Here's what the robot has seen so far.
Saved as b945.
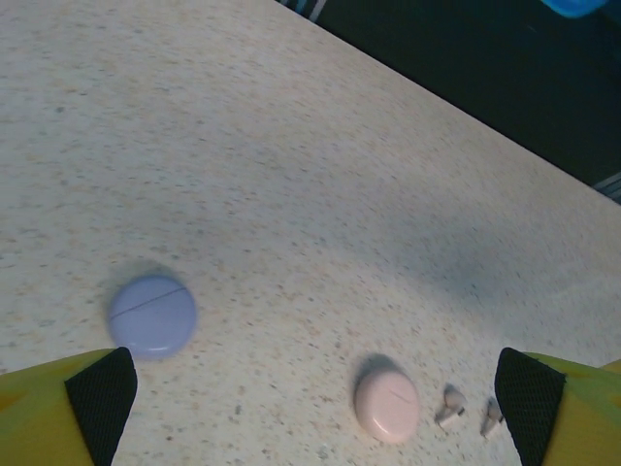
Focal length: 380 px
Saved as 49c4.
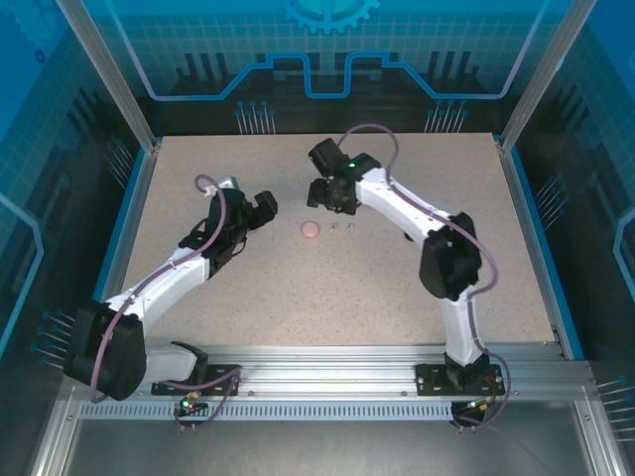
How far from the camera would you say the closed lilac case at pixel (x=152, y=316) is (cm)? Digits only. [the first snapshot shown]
21.4
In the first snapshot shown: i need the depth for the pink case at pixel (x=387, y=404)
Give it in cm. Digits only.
25.8
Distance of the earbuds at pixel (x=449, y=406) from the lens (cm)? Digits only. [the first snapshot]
29.9
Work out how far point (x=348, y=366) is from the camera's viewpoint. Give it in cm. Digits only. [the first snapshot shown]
27.8
